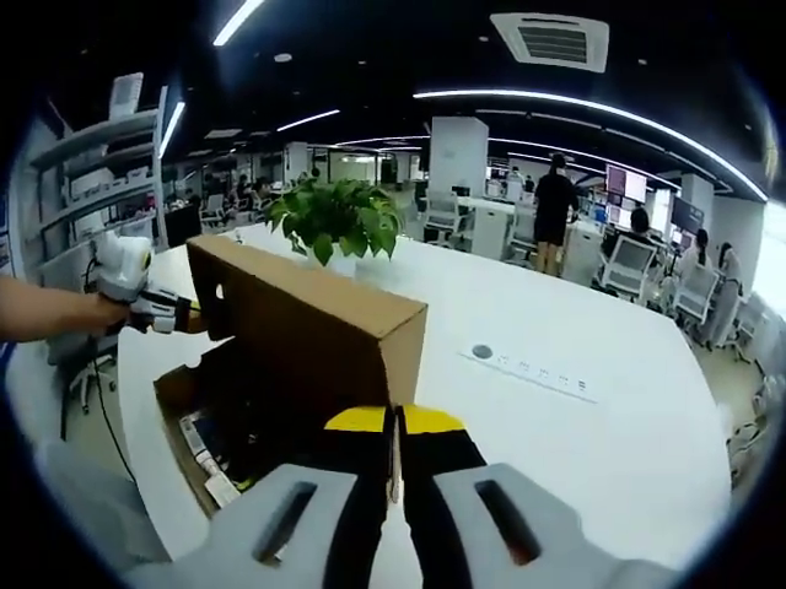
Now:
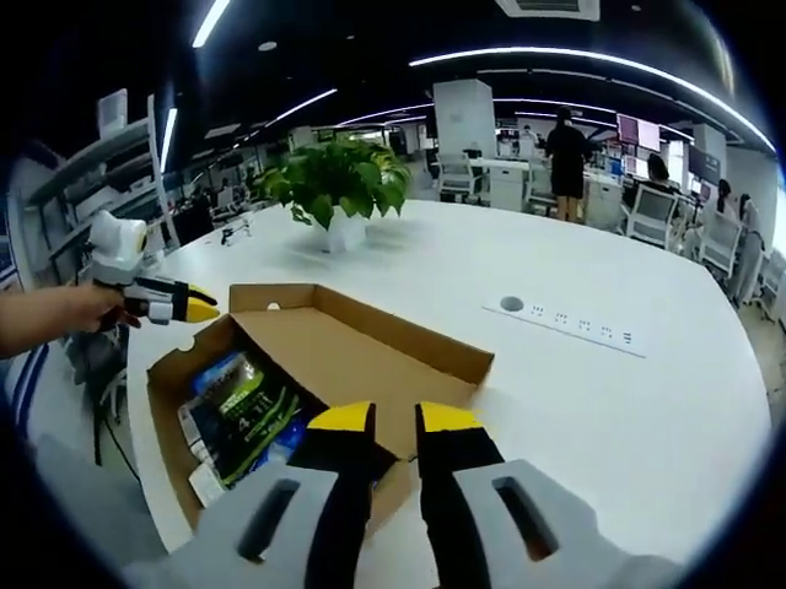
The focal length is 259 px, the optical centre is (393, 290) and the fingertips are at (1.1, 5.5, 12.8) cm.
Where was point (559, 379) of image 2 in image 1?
[516, 418]
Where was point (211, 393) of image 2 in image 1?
[216, 408]
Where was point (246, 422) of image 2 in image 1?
[254, 437]
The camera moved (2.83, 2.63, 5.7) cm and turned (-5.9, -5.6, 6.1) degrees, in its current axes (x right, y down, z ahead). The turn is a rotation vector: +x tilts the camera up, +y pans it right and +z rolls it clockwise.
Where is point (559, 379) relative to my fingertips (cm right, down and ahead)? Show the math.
Match in image 1: (516, 418)
Lens distortion: too large to triangulate
Depth ≈ 25.4 cm
Right of the camera ≈ 20.1 cm
Down from the camera ≈ 10.9 cm
From the fingertips = (right, down, depth) - fingertips = (20.1, 10.9, 25.4) - (1.1, 5.5, 12.8) = (19.0, 5.4, 12.6) cm
Would closing now pinch that exact spot? no
